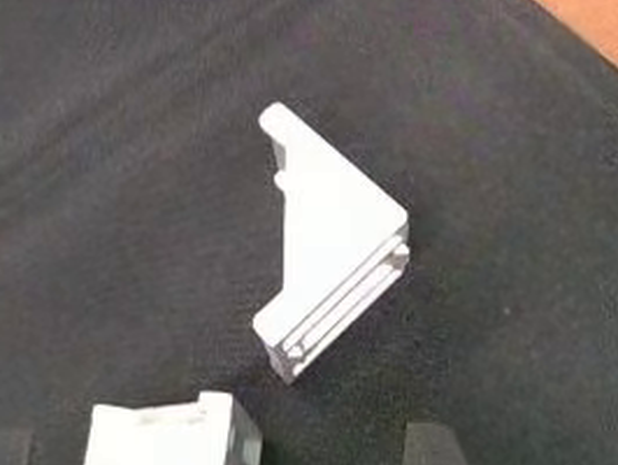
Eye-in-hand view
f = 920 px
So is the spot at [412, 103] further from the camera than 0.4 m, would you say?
No

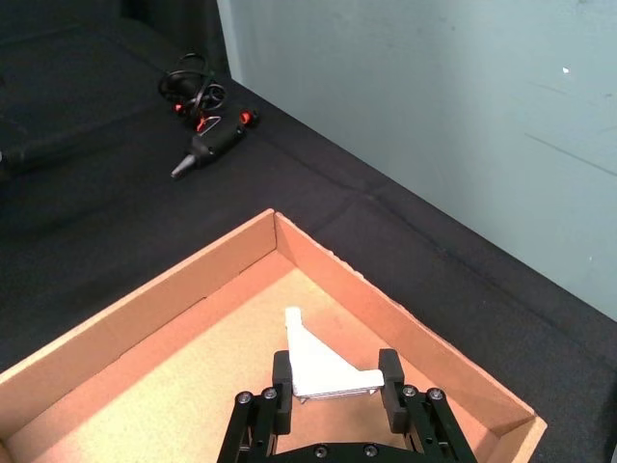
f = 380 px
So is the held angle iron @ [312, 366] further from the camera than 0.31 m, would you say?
No

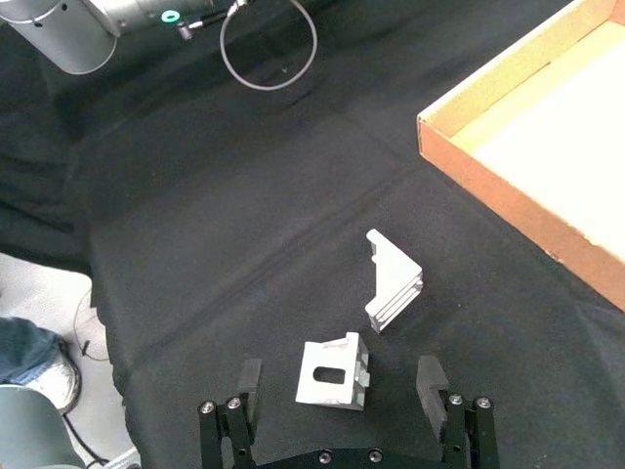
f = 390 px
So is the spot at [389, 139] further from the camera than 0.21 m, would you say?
Yes

